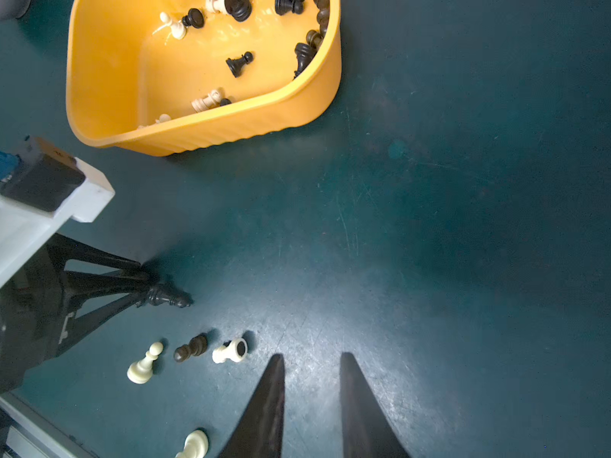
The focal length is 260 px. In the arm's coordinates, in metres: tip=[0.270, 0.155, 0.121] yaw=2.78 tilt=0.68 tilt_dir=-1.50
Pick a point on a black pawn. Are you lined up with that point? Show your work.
Black pawn: at (236, 64)
Going straight down, the gripper lands at: (351, 314)
Offset right in the image ≈ -0.099 m
Offset up in the image ≈ 0.209 m
Image right, in the arm's axes = (cos(yaw), sin(yaw)) = (cos(2.78), sin(2.78)) = (-0.935, 0.354)
Image up, in the arm's axes = (-sin(yaw), cos(yaw)) = (-0.354, -0.935)
Move = offset right × image right + offset up × image up = -0.099 × (-0.935, 0.354) + 0.209 × (-0.354, -0.935) = (0.019, -0.230) m
Target = tip + move = (0.270, 0.155) + (0.019, -0.230) = (0.289, -0.075) m
Length of the move = √(0.019² + (-0.230)²) = 0.231 m
Lined up (within 0.02 m)? 0.231 ≥ 0.02, so no
